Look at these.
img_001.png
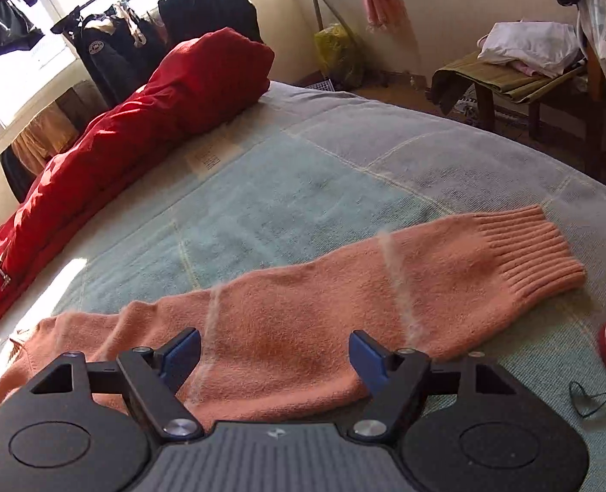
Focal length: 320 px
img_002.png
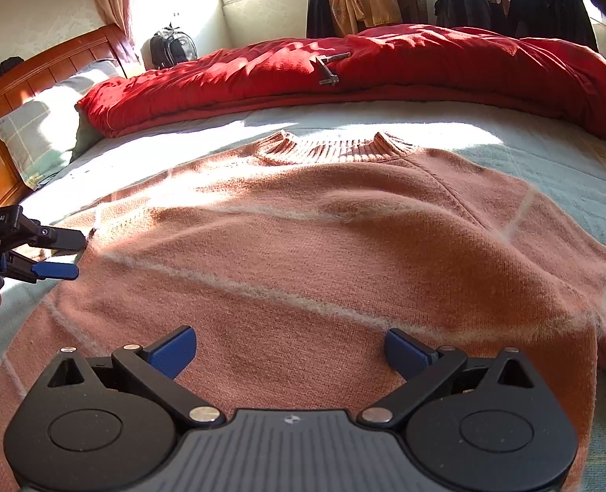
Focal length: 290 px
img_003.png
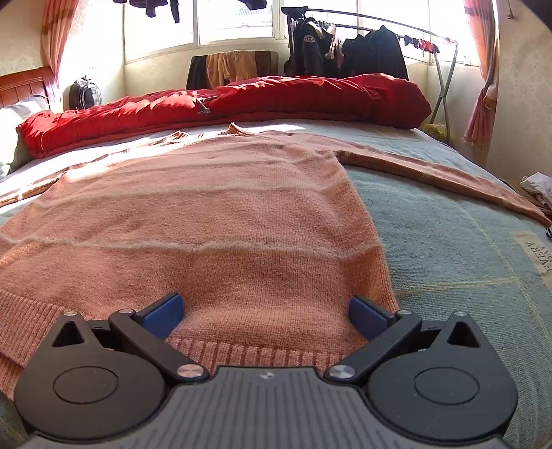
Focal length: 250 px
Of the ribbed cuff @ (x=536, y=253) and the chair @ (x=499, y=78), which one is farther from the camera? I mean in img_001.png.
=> chair
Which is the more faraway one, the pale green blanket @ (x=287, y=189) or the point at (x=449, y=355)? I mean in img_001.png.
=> pale green blanket @ (x=287, y=189)
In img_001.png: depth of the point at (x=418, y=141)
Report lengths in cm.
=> 30.2
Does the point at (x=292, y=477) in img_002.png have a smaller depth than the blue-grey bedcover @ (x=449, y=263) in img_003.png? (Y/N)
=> Y
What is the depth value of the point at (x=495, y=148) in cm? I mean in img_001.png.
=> 27.3
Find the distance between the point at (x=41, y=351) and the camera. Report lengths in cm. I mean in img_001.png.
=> 27.5
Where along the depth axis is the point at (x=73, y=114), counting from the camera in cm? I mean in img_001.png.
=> 122.5
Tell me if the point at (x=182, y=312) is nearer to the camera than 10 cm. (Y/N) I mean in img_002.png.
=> N
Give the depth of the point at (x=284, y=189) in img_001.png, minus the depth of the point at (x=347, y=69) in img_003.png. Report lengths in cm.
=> -138.4
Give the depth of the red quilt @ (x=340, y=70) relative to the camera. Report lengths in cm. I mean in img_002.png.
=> 50.3
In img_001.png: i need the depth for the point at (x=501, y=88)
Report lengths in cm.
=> 52.0
